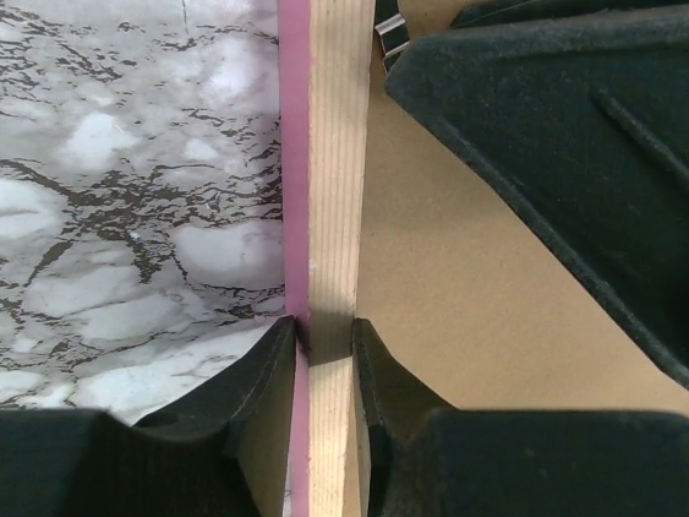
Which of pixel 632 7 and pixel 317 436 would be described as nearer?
pixel 632 7

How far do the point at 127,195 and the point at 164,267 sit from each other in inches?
0.89

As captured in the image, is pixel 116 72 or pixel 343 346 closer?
pixel 116 72

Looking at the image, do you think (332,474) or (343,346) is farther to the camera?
(332,474)

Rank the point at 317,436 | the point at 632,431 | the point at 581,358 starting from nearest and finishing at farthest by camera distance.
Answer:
the point at 632,431 → the point at 317,436 → the point at 581,358

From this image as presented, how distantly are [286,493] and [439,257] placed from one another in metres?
0.118

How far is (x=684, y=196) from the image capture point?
7.9 centimetres

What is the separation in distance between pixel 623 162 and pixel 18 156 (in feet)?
0.398

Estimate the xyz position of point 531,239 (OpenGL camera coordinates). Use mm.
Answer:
(72, 7, -183)

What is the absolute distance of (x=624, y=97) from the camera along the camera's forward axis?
0.249 feet

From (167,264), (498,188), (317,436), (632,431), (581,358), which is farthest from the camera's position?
(581,358)

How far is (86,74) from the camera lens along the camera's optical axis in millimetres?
104

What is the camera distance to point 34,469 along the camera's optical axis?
0.031m

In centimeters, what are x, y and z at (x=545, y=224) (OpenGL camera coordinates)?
(3.7, 0.6, -8.9)

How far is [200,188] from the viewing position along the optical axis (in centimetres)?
12.6

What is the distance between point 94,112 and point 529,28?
0.091 meters

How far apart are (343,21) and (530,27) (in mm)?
41

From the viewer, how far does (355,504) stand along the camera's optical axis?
0.720 feet

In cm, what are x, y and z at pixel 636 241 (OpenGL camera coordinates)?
(5.3, 0.3, -8.7)

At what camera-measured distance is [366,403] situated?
84mm

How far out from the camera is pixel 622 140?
7.9 centimetres

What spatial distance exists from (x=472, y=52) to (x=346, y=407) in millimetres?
120

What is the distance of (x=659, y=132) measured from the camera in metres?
0.076
